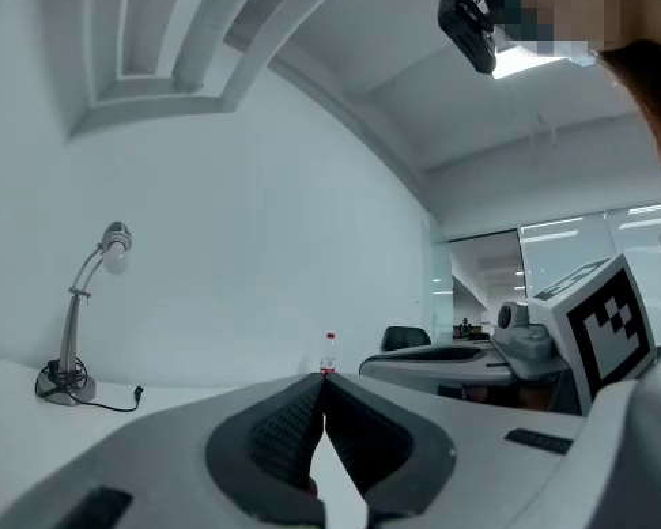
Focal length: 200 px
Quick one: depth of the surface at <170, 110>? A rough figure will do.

56 centimetres

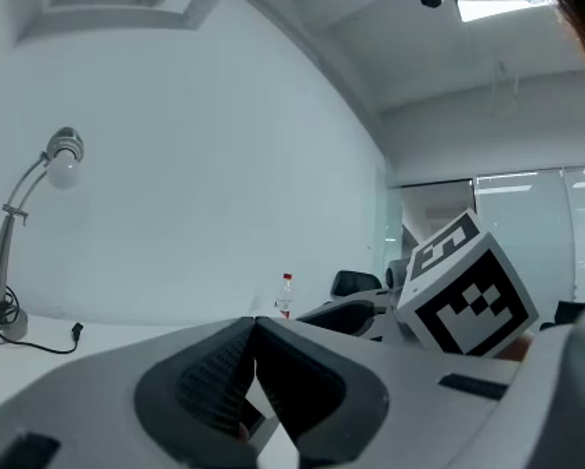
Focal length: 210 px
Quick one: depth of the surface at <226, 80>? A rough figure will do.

68 centimetres

